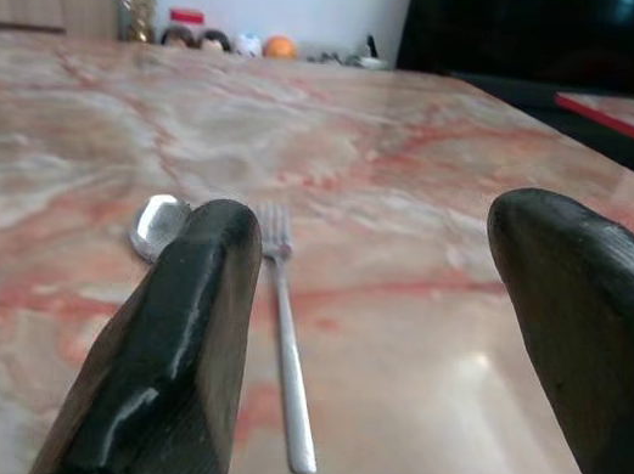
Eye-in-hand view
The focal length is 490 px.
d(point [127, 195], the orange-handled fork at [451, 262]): No orange-handled fork visible.
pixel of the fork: [286, 346]
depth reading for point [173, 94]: 60.6 cm.
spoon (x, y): [158, 225]
